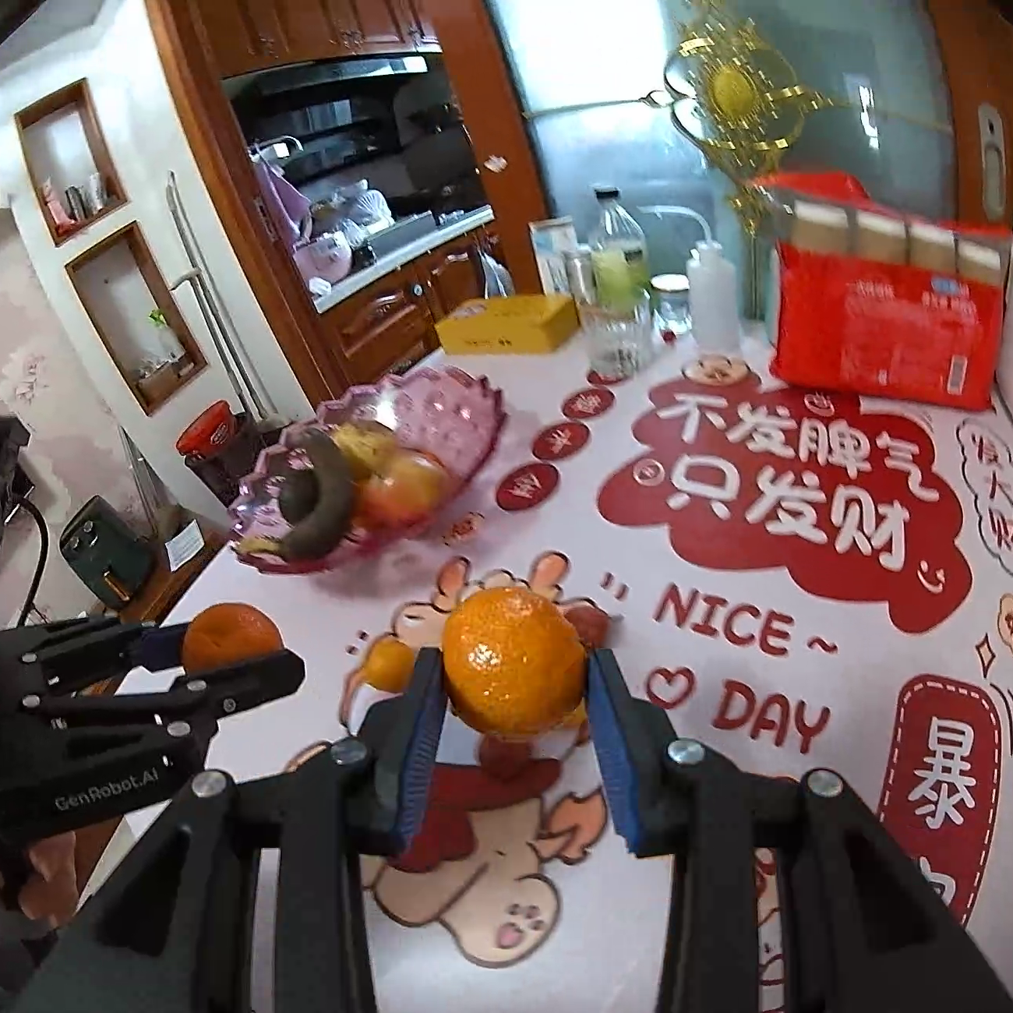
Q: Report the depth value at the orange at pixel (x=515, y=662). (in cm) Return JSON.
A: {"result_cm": 11.0}
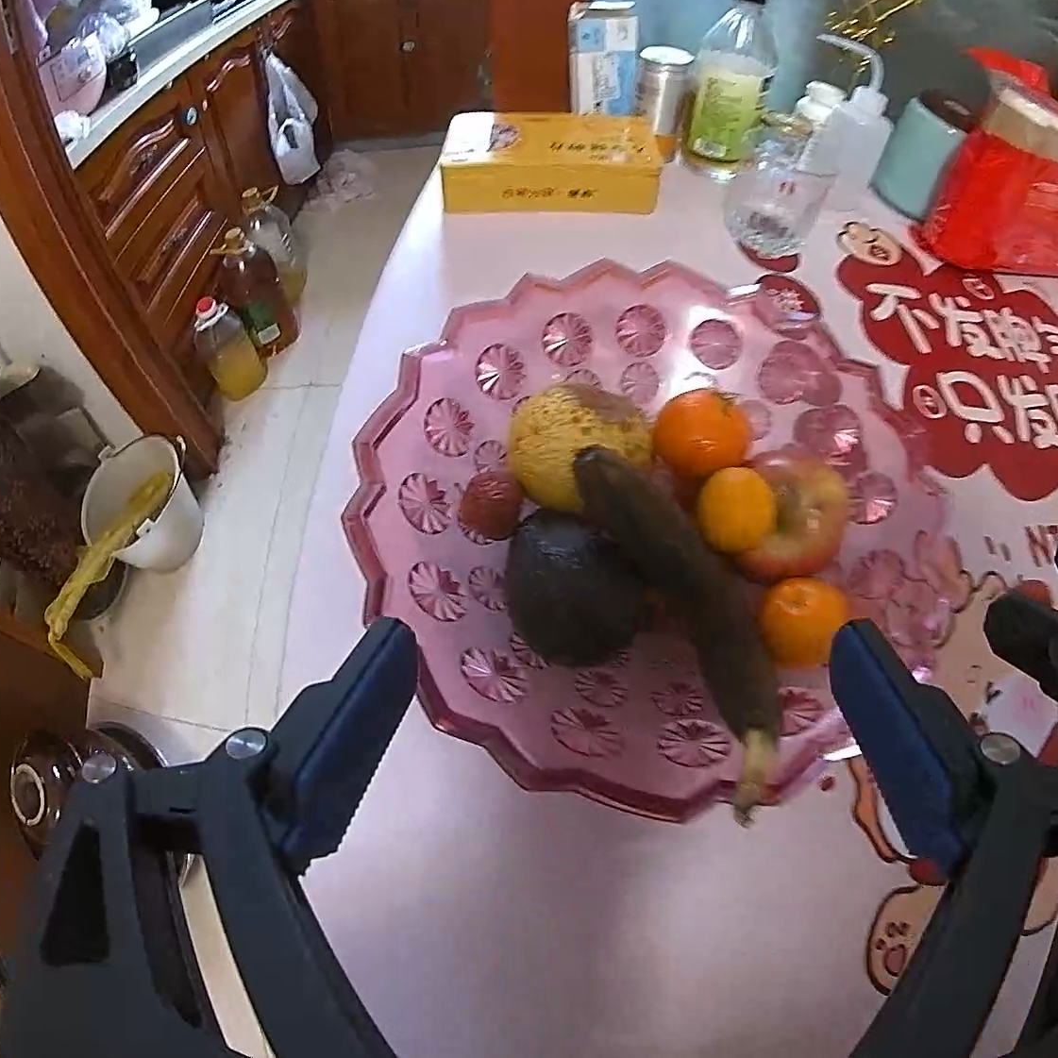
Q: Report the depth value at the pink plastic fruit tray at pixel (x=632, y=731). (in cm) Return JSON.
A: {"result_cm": 21.4}
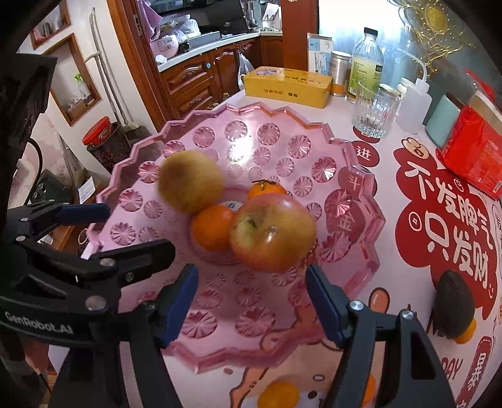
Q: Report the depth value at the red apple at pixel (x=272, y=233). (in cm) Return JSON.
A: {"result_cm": 12.9}
